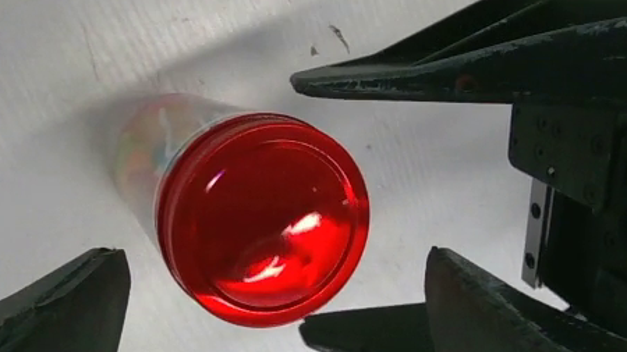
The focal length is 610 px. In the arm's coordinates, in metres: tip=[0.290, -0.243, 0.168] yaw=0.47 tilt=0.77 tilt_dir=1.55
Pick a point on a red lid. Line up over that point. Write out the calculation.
Red lid: at (265, 203)
Where the gripper would land: (242, 238)
Gap right in the image ~ 0.008 m
Gap up in the image ~ 0.009 m
Image right, in the arm's axes = (cos(yaw), sin(yaw)) = (cos(0.47), sin(0.47)) = (0.892, 0.453)
Image up, in the arm's axes = (-sin(yaw), cos(yaw)) = (-0.453, 0.892)
Move = gap right * image right + gap up * image up = 0.008 * (0.892, 0.453) + 0.009 * (-0.453, 0.892) = (0.003, 0.012) m
Target = tip + move = (0.290, -0.243) + (0.003, 0.012) = (0.293, -0.231) m
Length of the move = sqrt(0.003**2 + 0.012**2) = 0.012 m
Lined up to begin with (within 0.02 m)? 0.012 < 0.02, so yes
